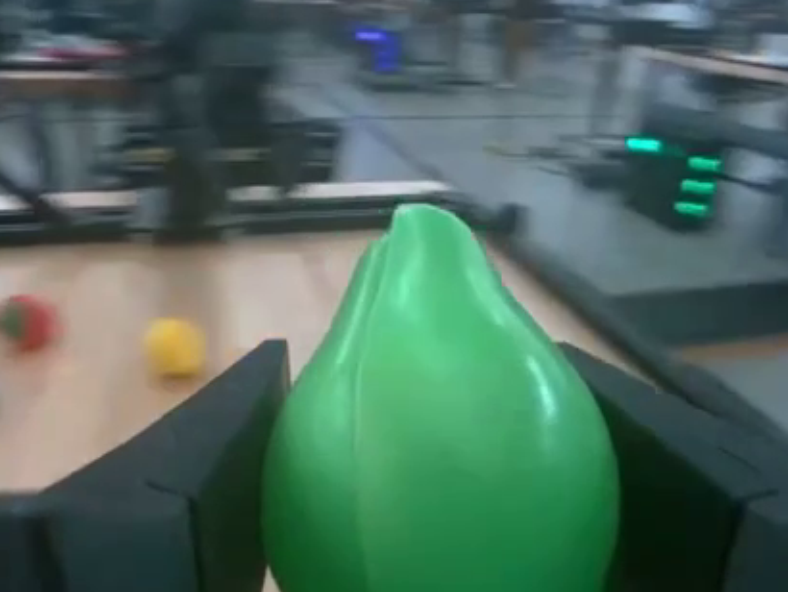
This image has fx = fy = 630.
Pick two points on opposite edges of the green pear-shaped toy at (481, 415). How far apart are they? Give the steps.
True size ≈ 3.9 cm
Edge pixels: (281, 415), (600, 415)
Size in pixels = 600 - 281 = 319 px
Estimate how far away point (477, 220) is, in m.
0.814
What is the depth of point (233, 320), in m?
0.582
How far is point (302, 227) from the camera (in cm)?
79.7
